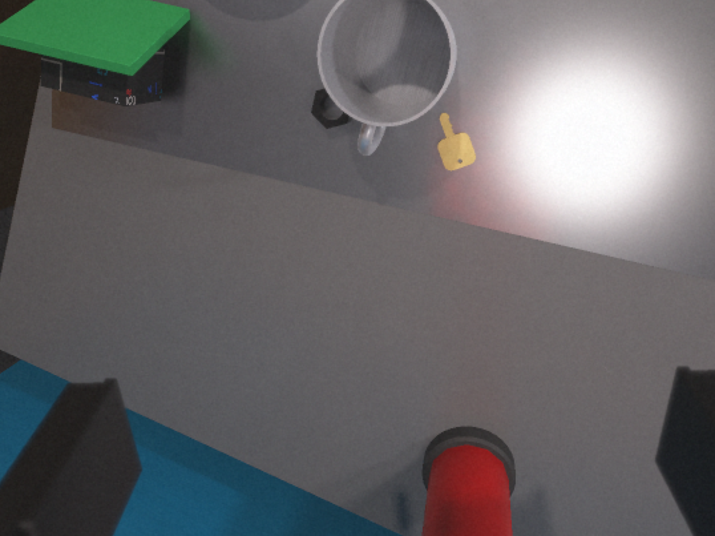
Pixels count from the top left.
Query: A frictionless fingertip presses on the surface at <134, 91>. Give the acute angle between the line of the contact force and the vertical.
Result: 90 deg
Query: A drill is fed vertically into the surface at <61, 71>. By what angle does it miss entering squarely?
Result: 0 deg
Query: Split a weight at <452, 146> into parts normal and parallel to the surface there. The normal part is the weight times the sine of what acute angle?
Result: 90 deg
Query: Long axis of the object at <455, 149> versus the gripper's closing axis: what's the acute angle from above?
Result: 70 deg
